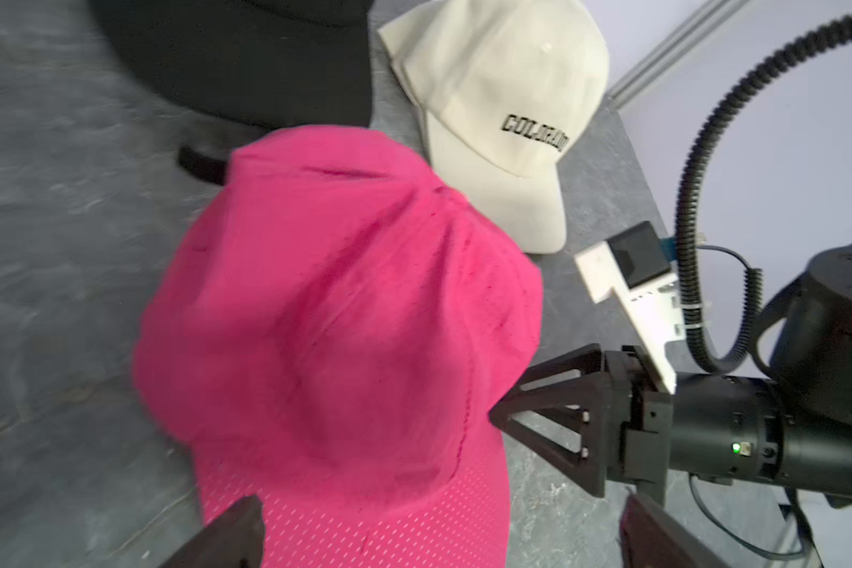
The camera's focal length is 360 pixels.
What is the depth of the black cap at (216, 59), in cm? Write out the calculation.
Physical span ≈ 16.6 cm
Endpoints: (122, 59), (369, 59)
Span in the image = 369 − 122 = 247 px
Depth = focal length × physical span ÷ span in the image = 360 × 16.6 ÷ 247 = 24.2 cm
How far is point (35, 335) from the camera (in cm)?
15.9
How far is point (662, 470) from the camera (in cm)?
18.4
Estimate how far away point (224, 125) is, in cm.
23.8
